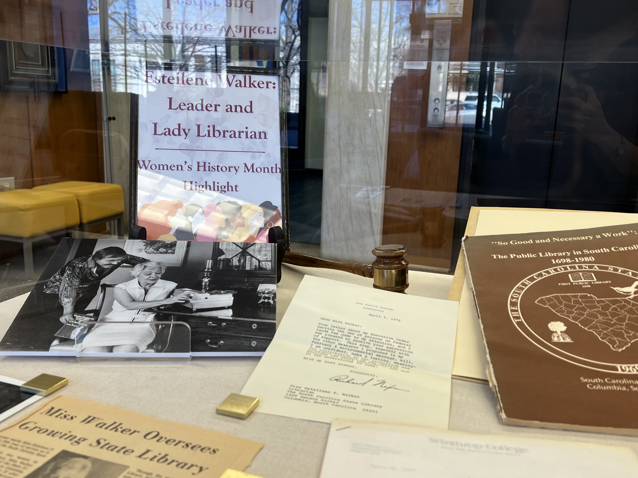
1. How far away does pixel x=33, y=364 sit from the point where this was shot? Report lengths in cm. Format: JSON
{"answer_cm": 67.9}
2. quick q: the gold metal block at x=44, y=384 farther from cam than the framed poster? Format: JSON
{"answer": false}
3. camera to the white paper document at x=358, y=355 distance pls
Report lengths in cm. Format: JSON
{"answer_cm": 68.1}
